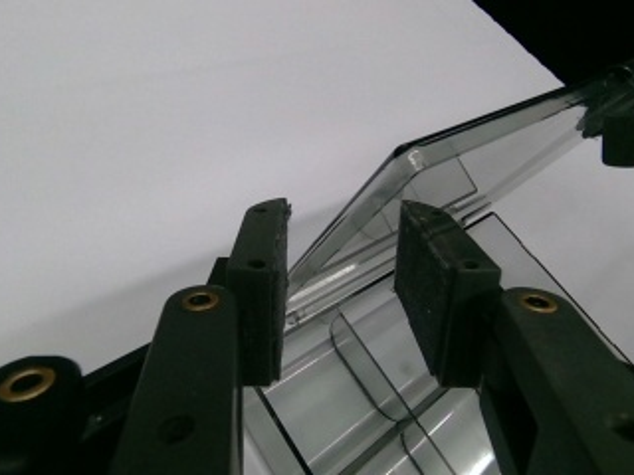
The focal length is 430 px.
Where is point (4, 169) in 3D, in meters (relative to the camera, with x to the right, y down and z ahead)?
(-0.167, -0.037, 0.227)

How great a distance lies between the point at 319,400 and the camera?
212 millimetres

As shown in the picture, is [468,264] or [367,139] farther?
[367,139]

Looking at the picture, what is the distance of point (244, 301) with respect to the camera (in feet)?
0.273

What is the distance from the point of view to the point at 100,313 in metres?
0.203

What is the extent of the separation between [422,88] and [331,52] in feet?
0.299

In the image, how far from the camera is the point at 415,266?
0.309ft

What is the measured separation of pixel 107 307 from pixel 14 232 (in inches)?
2.41

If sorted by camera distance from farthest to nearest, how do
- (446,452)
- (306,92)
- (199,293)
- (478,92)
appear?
(478,92)
(306,92)
(446,452)
(199,293)

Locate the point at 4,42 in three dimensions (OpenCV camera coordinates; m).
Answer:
(-0.201, -0.126, 0.274)

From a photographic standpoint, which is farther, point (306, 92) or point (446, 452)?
point (306, 92)

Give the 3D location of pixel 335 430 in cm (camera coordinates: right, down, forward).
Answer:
(0.9, 9.3, 20.7)

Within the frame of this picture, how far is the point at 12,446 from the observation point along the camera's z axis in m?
0.051

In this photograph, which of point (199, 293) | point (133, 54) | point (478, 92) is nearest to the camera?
point (199, 293)

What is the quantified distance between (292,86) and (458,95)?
6.83 inches

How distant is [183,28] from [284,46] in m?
0.083

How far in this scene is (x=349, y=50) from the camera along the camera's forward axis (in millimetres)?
397

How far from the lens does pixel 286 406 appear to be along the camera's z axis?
20.6cm

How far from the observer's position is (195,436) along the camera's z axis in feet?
0.166

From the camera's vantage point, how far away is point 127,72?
0.293 metres

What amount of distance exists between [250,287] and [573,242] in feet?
1.131

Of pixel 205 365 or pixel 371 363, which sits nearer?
pixel 205 365
